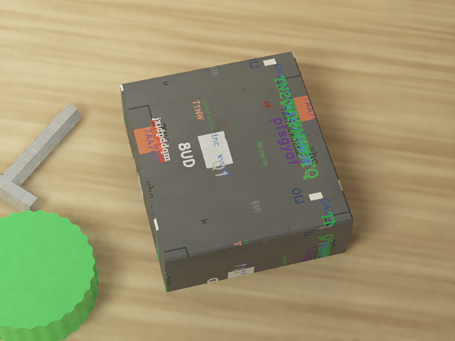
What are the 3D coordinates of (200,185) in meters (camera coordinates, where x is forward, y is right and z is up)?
(0.415, -0.010, -0.006)

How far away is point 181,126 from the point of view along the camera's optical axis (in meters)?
0.43

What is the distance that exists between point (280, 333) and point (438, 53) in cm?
15.8

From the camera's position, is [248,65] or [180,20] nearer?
[248,65]

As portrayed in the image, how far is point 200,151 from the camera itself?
42.3 centimetres

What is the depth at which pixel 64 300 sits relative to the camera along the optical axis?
1.308ft

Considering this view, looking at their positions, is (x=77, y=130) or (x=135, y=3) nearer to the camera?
(x=77, y=130)

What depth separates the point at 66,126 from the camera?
454mm

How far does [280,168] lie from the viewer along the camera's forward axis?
420 mm

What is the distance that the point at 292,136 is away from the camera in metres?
0.43

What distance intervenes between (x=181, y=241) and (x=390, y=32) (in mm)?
159

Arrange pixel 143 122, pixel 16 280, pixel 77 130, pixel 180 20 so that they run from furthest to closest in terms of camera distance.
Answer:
pixel 180 20, pixel 77 130, pixel 143 122, pixel 16 280

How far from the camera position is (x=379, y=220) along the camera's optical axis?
44.1 centimetres

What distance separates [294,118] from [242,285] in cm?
7.1

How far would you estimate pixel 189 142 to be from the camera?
0.42 meters

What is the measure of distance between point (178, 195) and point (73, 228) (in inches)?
1.69

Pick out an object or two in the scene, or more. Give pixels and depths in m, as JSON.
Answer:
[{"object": "hex key", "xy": [33, 159], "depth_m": 0.444}]

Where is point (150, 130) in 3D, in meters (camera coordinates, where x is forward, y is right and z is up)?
(0.428, -0.031, 0.016)
